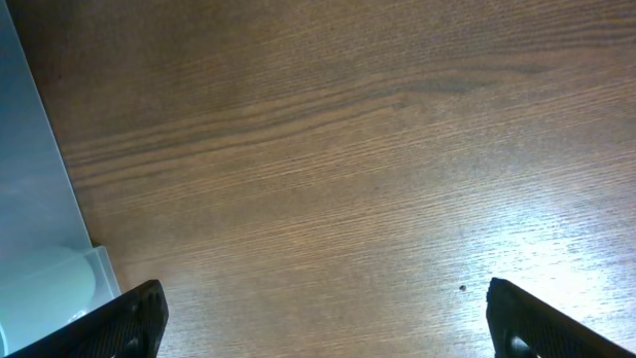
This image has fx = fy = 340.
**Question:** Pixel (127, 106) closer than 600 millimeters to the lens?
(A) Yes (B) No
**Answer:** (A) Yes

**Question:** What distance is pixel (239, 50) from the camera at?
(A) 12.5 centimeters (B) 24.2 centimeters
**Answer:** (B) 24.2 centimeters

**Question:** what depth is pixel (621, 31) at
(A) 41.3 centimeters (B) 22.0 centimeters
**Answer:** (B) 22.0 centimeters

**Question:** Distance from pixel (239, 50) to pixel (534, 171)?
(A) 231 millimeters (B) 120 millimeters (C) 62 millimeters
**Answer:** (A) 231 millimeters

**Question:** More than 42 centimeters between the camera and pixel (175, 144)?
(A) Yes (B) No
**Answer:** (B) No

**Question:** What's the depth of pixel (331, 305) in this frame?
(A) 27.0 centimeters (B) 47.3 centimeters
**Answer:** (A) 27.0 centimeters

